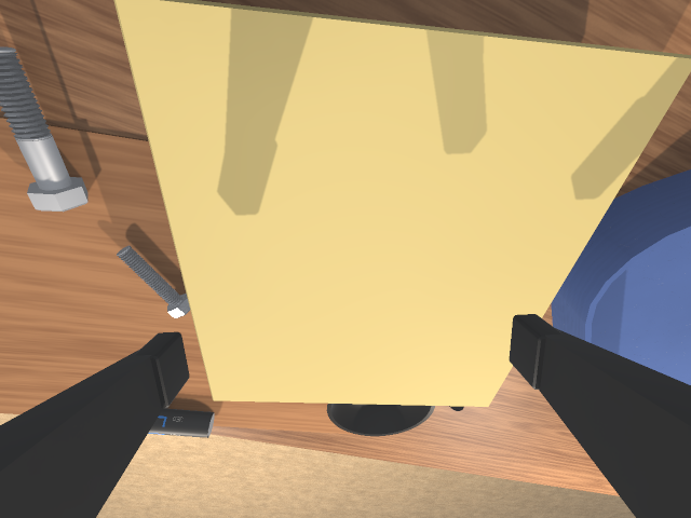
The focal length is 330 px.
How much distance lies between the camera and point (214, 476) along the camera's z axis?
2194 mm

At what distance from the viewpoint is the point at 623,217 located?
0.16 meters

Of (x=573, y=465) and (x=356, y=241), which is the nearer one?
(x=356, y=241)

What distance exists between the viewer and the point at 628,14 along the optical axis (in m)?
0.13

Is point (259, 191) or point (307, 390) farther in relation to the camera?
point (307, 390)

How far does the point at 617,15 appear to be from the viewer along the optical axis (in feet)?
0.41

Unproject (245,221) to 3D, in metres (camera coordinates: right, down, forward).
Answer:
(-0.034, -0.013, 0.113)

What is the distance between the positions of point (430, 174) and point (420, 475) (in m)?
2.69

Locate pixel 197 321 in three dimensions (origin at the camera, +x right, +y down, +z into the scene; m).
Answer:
(-0.063, 0.026, 0.140)

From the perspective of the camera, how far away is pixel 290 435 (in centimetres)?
29.8

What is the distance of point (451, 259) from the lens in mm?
125

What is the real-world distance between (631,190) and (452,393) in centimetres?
13.8

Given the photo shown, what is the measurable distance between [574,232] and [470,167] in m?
0.05

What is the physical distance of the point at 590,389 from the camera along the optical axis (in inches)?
2.95

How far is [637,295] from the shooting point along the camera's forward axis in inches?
8.12

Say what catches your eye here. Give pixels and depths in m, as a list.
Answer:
- box [378, 189]: 0.108 m
- bolt [156, 282]: 0.180 m
- battery [184, 423]: 0.253 m
- bowl [378, 418]: 0.263 m

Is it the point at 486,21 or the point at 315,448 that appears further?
the point at 315,448

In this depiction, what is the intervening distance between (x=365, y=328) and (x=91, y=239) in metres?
0.15
